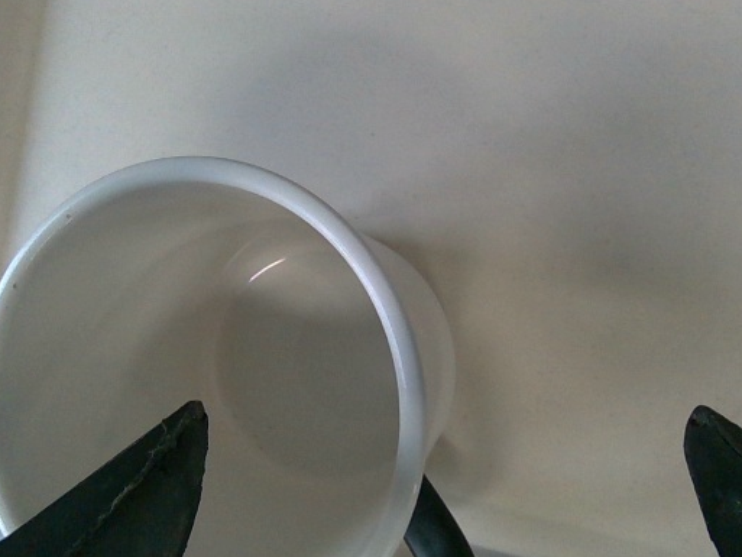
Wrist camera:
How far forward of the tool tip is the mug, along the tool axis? 7.1 cm
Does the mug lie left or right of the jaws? Left
